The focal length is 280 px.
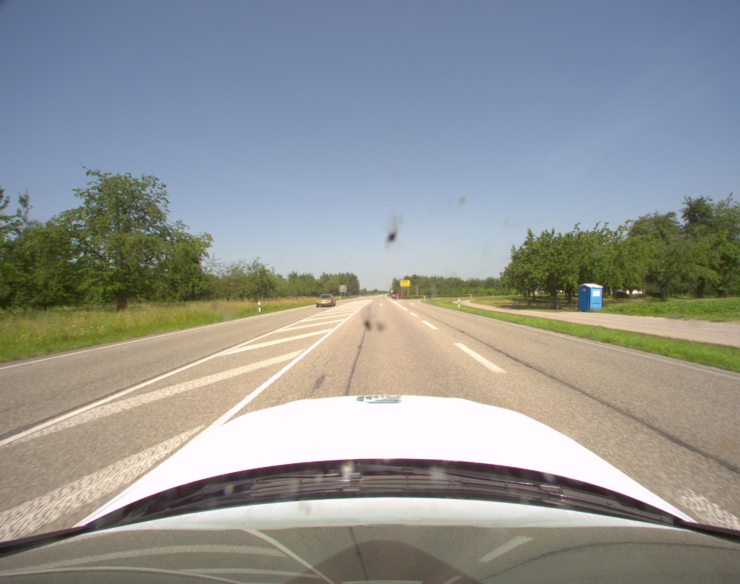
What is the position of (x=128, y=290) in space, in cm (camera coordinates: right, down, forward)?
(-1843, 3, 2071)

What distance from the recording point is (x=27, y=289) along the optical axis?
18.4 meters

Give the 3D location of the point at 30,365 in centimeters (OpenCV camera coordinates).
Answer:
(-761, 165, 612)

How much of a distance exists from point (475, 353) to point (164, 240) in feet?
82.3

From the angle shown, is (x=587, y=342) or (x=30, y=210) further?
(x=30, y=210)

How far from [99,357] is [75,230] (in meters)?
18.0

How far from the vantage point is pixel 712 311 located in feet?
56.6

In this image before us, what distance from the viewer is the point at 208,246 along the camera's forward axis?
22.5 metres

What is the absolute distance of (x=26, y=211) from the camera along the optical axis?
62.7ft

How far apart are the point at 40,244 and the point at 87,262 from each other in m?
2.54

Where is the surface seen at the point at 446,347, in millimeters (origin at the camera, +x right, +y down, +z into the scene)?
(1928, 1528, 7453)

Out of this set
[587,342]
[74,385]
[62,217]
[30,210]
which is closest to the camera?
[74,385]

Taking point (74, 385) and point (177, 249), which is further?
point (177, 249)

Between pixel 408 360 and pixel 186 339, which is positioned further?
pixel 186 339

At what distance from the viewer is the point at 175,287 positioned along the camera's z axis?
33644 millimetres

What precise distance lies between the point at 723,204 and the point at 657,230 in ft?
22.4

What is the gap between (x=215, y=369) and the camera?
5.60 meters

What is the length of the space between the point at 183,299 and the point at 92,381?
112 feet

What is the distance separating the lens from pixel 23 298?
18194 mm

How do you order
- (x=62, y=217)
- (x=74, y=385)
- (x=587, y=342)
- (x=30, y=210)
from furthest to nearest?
(x=30, y=210)
(x=62, y=217)
(x=587, y=342)
(x=74, y=385)

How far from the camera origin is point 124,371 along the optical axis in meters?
5.63

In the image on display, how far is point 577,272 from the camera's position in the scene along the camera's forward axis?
945 inches

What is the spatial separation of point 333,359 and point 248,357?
208cm
